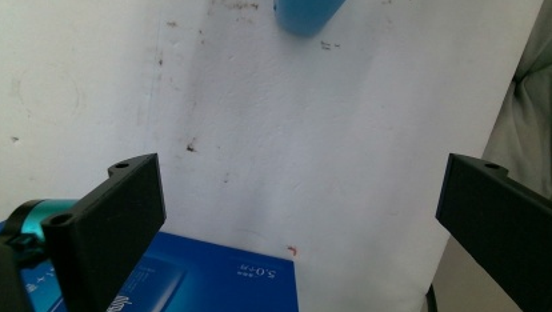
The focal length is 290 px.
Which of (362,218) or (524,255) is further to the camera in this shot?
(362,218)

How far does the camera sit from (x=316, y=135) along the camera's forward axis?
0.838ft

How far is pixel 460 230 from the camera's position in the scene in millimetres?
89

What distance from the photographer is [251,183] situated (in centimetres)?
26.4

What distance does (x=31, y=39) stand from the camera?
0.770 ft

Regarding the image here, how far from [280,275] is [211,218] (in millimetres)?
82

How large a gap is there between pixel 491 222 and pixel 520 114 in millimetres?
408

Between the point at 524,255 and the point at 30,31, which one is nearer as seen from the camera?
the point at 524,255

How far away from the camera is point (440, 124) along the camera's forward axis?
0.837 feet

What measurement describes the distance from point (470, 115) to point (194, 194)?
0.841 ft

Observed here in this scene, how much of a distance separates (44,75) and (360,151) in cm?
27.9

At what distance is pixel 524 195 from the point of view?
6.8cm

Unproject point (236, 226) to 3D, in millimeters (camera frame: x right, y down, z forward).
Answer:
(-37, 66, 274)

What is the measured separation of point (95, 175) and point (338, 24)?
25.0cm

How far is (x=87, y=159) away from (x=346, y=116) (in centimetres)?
23.3

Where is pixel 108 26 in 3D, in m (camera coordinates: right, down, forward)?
(-0.136, -0.106, 0.233)

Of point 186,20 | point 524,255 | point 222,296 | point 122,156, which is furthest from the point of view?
point 122,156

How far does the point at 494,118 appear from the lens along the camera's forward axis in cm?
25.4

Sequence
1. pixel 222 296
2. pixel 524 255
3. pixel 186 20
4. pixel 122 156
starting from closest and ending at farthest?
1. pixel 524 255
2. pixel 222 296
3. pixel 186 20
4. pixel 122 156

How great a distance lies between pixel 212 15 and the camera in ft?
0.764

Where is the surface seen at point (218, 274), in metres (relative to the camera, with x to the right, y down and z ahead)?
(-0.047, 0.096, 0.234)

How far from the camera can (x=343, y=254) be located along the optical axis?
0.282 meters
